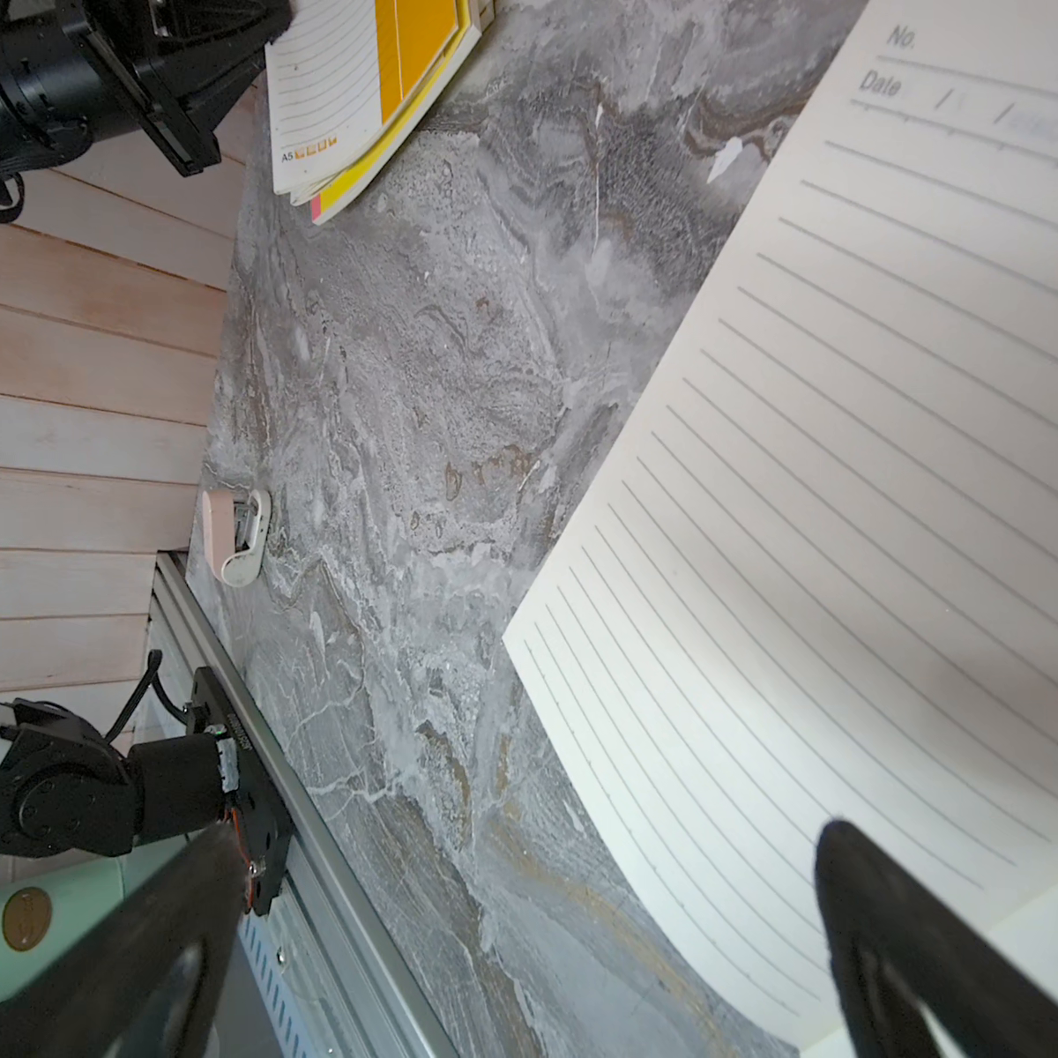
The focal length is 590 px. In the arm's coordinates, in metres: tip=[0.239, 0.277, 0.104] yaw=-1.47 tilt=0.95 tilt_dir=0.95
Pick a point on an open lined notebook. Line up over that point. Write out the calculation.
Open lined notebook: pixel (1003, 458)
Spot straight below the gripper: (787, 751)
Gap right in the picture ≈ 0.051 m
Gap up in the picture ≈ 0.067 m
Picture right, in the arm's axes = (cos(yaw), sin(yaw)) = (cos(-1.47), sin(-1.47)) = (0.101, -0.995)
Picture up, in the arm's axes = (-sin(yaw), cos(yaw)) = (0.995, 0.101)
Move = gap right · picture right + gap up · picture up = 0.051 · (0.101, -0.995) + 0.067 · (0.995, 0.101) = (0.072, -0.044) m
Goal = tip + move = (0.239, 0.277) + (0.072, -0.044) = (0.311, 0.233) m
Distance to move = √(0.072² + (-0.044)²) = 0.084 m
Lined up before the move (within 0.02 m)? 0.084 ≥ 0.02, so no
